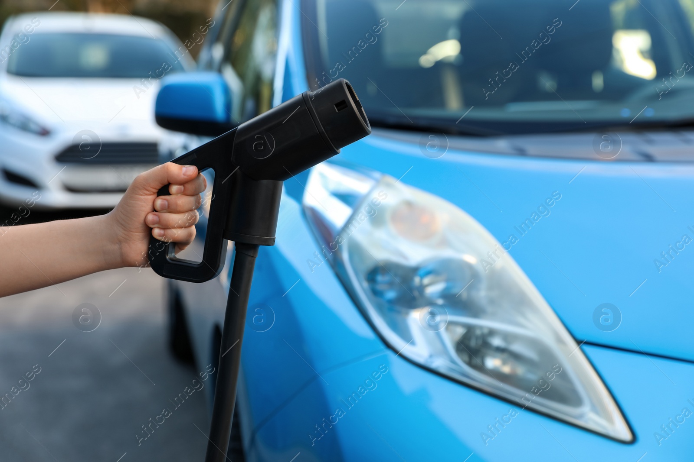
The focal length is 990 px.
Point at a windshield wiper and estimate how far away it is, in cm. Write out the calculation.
Position in the image: (430, 125)
Edge pixels: (368, 118), (503, 134)
Size in pixels = √((503 − 368)² + (134 − 118)²) = 136 px
True size ≈ 28.7 cm
Distance = focal length × true size / size in pixels = 990 × 28.7 / 136 = 208.9 cm
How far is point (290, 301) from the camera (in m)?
1.740
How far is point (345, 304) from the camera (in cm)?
168.2
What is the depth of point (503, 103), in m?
2.277
